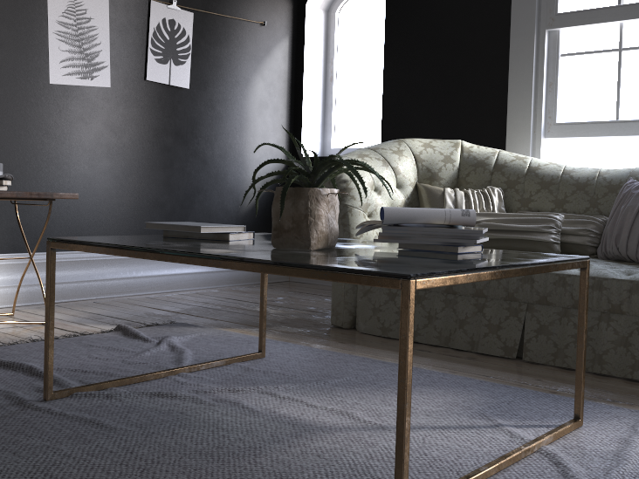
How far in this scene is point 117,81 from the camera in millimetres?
5263

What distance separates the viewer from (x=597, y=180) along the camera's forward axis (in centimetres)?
447

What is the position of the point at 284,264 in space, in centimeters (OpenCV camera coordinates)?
(-9, 6, 193)

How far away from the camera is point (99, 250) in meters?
2.42

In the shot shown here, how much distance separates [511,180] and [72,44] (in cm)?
293

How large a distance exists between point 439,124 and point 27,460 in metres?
4.37

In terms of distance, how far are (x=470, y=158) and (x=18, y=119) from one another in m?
2.82

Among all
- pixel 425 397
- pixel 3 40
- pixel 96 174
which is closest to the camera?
pixel 425 397

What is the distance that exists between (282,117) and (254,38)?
71 centimetres

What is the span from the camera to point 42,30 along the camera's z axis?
189 inches

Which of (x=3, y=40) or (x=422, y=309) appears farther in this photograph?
(x=3, y=40)

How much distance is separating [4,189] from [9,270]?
0.85 metres

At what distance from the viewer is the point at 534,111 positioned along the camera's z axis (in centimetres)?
525

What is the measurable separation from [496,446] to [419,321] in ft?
5.50

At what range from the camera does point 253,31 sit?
6264 mm

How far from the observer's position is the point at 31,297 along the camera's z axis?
482 cm

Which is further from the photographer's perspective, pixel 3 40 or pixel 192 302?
pixel 192 302

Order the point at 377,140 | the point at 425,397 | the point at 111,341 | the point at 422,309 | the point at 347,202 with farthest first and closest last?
the point at 377,140, the point at 347,202, the point at 422,309, the point at 111,341, the point at 425,397

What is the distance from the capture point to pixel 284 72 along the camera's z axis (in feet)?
21.6

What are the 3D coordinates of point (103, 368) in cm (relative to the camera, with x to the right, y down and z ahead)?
(-88, 53, 314)

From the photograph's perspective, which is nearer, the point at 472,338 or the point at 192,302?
the point at 472,338

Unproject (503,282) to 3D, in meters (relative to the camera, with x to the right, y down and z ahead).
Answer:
(0.88, 0.20, 3.73)

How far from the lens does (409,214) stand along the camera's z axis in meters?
2.46
